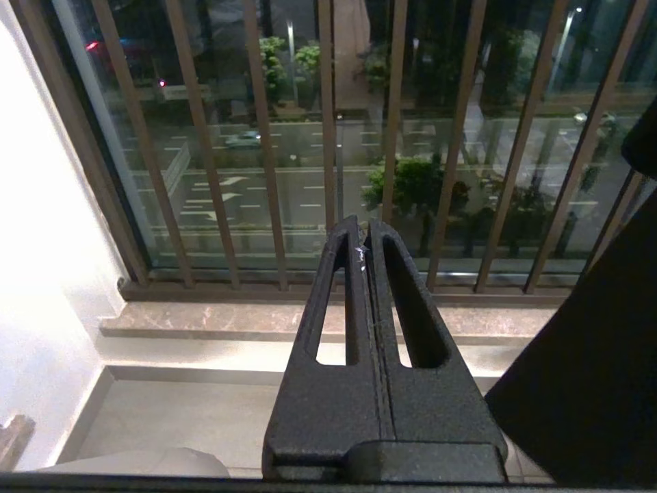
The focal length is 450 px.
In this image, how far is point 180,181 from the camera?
3.319 feet

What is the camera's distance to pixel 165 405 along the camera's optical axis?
1260mm

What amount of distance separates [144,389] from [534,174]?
118.6 centimetres

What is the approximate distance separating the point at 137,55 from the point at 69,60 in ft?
0.509

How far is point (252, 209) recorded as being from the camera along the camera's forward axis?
40.98 inches

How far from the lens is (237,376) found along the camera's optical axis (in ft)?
4.214

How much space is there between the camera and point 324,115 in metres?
0.869

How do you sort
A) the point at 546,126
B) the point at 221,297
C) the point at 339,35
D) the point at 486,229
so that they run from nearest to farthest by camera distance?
1. the point at 339,35
2. the point at 546,126
3. the point at 486,229
4. the point at 221,297

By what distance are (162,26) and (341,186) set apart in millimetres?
458

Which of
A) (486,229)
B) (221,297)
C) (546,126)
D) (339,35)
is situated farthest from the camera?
(221,297)

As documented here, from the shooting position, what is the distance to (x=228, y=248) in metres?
1.096

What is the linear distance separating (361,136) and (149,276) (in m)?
0.697

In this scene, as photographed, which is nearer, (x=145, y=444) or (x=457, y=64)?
(x=457, y=64)

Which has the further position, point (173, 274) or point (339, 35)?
point (173, 274)

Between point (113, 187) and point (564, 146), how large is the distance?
989 mm

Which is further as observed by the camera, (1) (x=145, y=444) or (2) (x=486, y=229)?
(1) (x=145, y=444)

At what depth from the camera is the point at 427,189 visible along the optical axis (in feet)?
3.209

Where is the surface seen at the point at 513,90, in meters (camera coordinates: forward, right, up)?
(0.824, 0.342, 0.289)

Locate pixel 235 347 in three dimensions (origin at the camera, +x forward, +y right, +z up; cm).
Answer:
(123.1, -25.6, -27.8)

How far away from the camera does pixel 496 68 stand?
0.800m

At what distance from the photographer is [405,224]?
1051mm

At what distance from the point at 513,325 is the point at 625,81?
1.947 ft

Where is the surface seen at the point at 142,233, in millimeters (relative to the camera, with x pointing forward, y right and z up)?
(1165, -487, 34)
